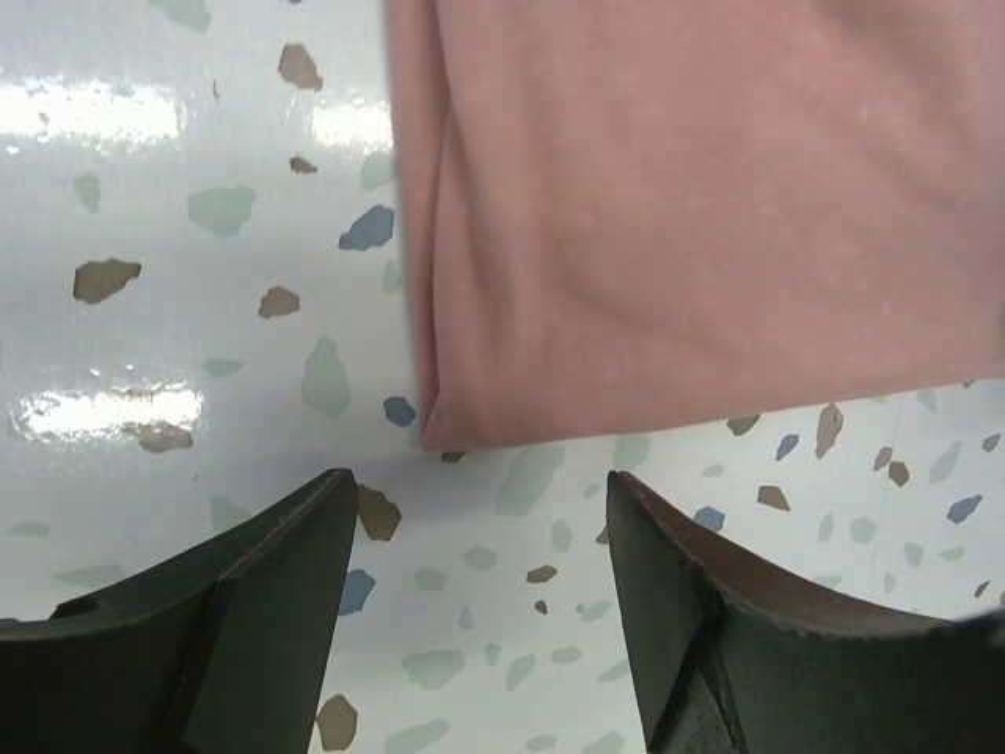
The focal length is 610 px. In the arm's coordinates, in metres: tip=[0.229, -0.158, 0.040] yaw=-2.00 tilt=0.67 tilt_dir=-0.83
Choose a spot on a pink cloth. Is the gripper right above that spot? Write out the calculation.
Pink cloth: at (688, 211)
Spot straight below the gripper: (453, 447)
Offset right in the image ≈ 0.071 m
Offset up in the image ≈ 0.066 m
Image right, in the arm's axes = (cos(yaw), sin(yaw)) = (cos(-2.00), sin(-2.00)) = (-0.416, -0.909)
Image up, in the arm's axes = (-sin(yaw), cos(yaw)) = (0.909, -0.416)
Move = offset right * image right + offset up * image up = 0.071 * (-0.416, -0.909) + 0.066 * (0.909, -0.416) = (0.030, -0.092) m
New position = tip + move = (0.229, -0.158) + (0.030, -0.092) = (0.259, -0.250) m
Length of the move = sqrt(0.030^2 + (-0.092)^2) = 0.097 m
Lined up (within 0.02 m)? 0.097 >= 0.02, so no
